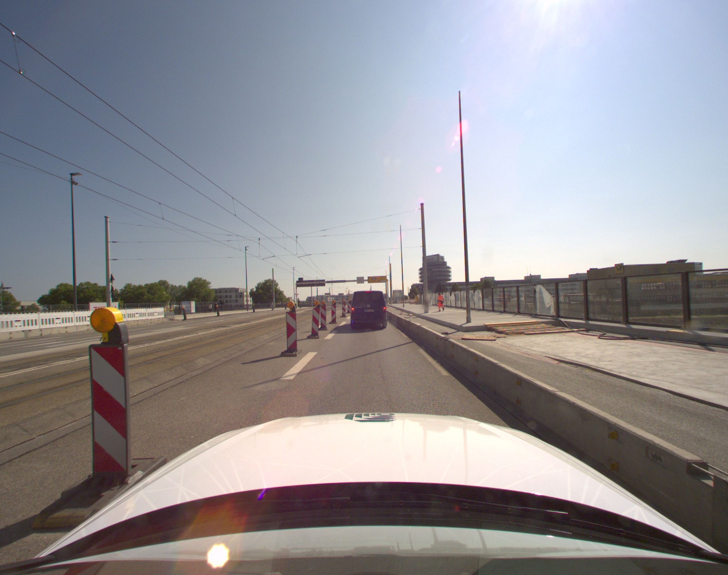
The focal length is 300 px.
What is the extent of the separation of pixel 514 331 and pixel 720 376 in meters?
6.83

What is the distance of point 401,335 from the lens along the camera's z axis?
1244cm

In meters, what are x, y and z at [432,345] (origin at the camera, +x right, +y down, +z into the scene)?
(2.01, 1.67, 8.86)

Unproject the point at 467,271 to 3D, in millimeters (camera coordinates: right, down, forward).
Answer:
(5408, -823, 15949)

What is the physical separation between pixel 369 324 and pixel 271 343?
550cm

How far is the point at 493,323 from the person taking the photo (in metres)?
14.5

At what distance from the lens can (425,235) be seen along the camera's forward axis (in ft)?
89.5

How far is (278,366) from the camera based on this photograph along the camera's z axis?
6987 mm

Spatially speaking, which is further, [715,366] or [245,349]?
[245,349]

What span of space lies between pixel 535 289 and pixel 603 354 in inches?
411

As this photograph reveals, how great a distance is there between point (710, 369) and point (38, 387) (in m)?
12.6

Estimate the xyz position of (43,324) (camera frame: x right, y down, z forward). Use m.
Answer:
(-19.22, 2.19, 18.28)

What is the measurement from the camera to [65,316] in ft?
64.7

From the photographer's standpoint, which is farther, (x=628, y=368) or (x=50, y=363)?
(x=50, y=363)

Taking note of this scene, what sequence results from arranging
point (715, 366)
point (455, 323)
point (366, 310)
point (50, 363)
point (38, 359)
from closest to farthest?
1. point (715, 366)
2. point (50, 363)
3. point (38, 359)
4. point (366, 310)
5. point (455, 323)

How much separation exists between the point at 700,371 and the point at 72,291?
3492 cm

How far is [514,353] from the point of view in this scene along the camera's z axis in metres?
7.94

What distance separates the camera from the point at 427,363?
710 centimetres

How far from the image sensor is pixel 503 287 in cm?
2149

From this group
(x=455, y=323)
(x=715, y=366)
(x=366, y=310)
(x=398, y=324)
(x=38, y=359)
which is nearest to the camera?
(x=715, y=366)

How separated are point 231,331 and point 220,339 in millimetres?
3230

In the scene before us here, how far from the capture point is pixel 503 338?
11.5 meters

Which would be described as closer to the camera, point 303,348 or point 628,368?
point 628,368
